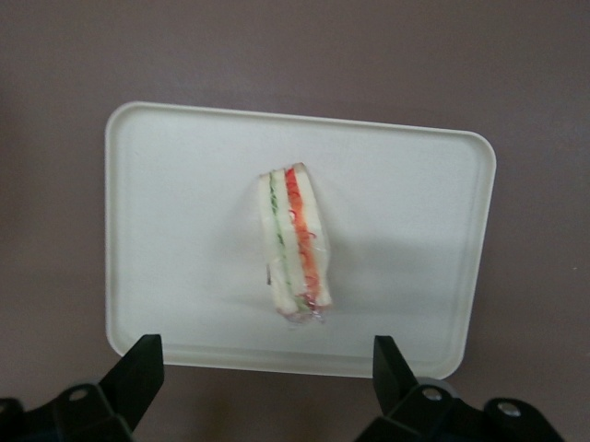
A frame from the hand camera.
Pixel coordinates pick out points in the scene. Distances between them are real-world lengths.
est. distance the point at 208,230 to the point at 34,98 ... 8 inches.
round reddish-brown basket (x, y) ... No round reddish-brown basket visible.
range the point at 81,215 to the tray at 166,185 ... 4 inches.
